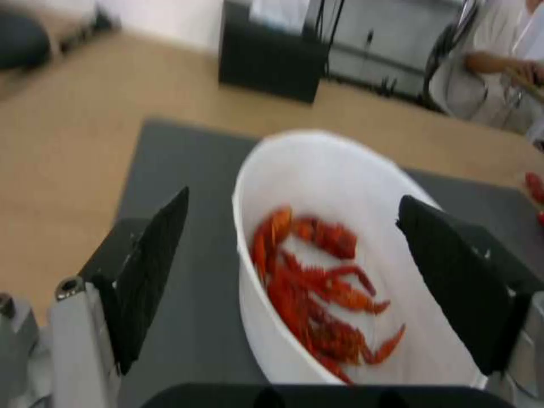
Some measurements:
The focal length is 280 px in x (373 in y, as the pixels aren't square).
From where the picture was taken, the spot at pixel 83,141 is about 0.359 m away.
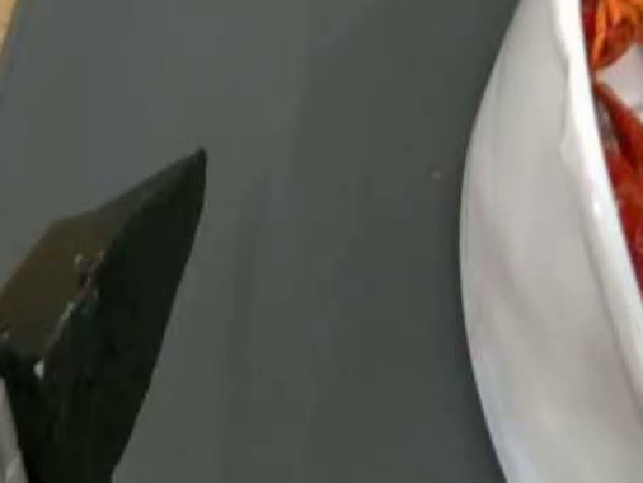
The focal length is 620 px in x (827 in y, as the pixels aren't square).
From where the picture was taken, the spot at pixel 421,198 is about 0.204 m away.
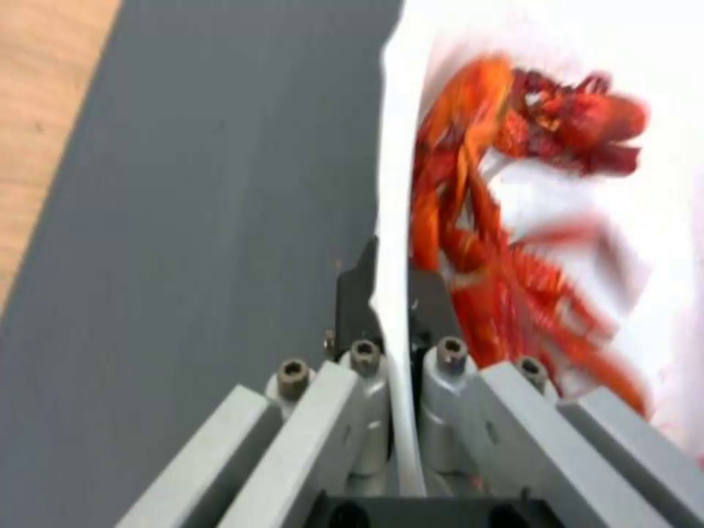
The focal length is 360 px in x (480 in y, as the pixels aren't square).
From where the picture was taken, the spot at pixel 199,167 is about 0.191 m away.
